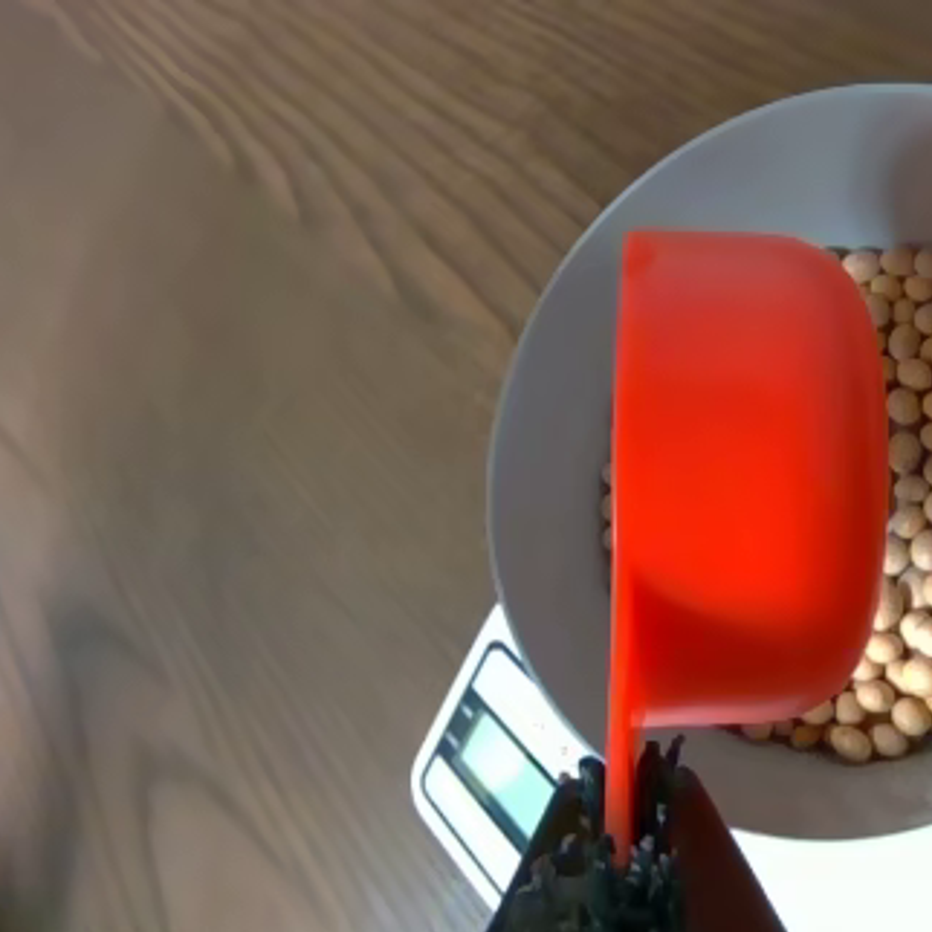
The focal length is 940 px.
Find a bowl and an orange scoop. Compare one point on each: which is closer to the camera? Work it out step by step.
Bowl: at (878, 163), depth ~ 15.8 cm
Orange scoop: at (748, 424), depth ~ 9.6 cm
Comparison: 9.6 < 15.8
Closer: orange scoop
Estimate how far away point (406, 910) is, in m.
0.287
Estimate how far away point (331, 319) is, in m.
0.349
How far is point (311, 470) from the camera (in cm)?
34.3
